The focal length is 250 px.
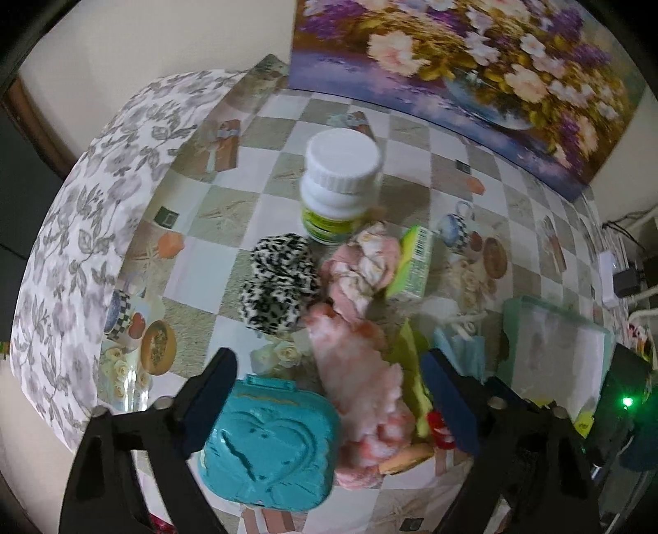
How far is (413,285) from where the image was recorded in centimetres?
18.8

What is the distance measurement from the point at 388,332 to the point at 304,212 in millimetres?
130

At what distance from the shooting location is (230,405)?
0.385 ft

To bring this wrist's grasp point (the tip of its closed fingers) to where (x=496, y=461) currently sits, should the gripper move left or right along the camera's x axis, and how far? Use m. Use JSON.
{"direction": "right", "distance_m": 0.046}

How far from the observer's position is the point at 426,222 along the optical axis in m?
0.260

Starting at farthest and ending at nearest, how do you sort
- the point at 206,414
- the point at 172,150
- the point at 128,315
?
the point at 172,150 > the point at 128,315 > the point at 206,414

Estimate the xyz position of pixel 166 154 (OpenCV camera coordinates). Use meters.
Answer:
(-0.224, -0.178, 0.265)

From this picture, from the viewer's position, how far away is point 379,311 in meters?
0.228

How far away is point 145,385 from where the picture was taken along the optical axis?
0.600 feet

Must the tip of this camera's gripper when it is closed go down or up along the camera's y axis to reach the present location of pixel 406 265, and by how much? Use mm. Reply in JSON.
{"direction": "up", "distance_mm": 49}

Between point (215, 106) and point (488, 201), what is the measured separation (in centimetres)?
39.3

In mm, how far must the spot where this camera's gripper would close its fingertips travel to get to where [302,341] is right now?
89

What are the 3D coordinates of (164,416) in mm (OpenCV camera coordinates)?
(-54, 45, 62)

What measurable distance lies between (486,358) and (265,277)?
23.8 cm

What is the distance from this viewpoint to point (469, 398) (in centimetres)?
7.1

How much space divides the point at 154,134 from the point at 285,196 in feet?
0.886

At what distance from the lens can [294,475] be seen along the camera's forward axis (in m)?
0.107

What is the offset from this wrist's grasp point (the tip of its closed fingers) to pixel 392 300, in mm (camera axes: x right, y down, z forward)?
(56, -20, 80)

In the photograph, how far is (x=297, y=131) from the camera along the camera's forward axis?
0.286 meters

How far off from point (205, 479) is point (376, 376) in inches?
5.25

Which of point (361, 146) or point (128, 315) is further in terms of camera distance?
point (128, 315)

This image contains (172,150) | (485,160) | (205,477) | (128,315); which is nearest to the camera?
(205,477)

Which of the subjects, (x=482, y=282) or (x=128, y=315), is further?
(x=482, y=282)

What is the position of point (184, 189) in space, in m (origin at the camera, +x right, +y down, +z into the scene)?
(-0.162, -0.104, 0.237)

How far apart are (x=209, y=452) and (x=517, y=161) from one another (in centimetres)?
54.5

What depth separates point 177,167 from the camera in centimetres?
23.2

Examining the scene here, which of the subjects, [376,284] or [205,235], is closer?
[376,284]
